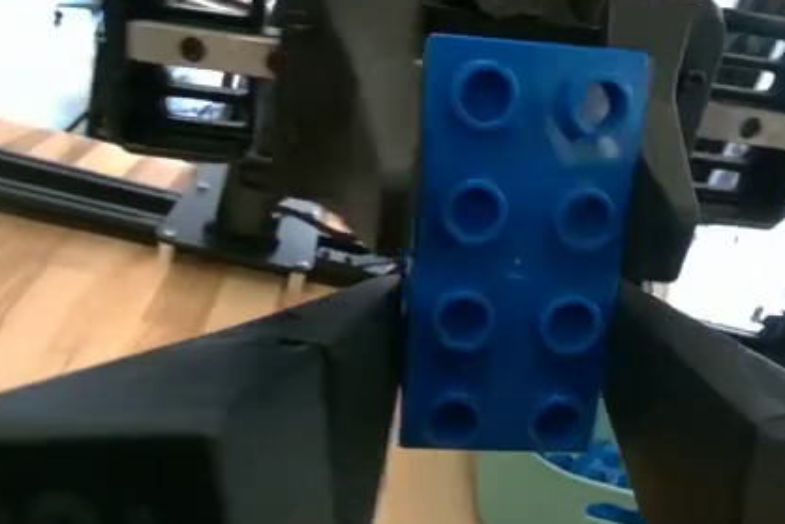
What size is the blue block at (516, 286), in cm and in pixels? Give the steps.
True span ~ 6.1 cm
Edge pixels: (502, 450), (538, 44)
Span in pixels = sqrt((538 - 502)**2 + (450 - 44)**2) = 408 px
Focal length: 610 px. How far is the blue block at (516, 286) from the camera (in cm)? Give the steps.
Depth = focal length * true span / span in pixels = 610 * 6.1 / 408 = 9.1 cm
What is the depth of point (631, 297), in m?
0.093
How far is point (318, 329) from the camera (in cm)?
7.1
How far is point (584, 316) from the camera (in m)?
0.091
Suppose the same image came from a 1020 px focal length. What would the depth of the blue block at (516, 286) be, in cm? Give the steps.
Depth = focal length * true span / span in pixels = 1020 * 6.1 / 408 = 15.2 cm
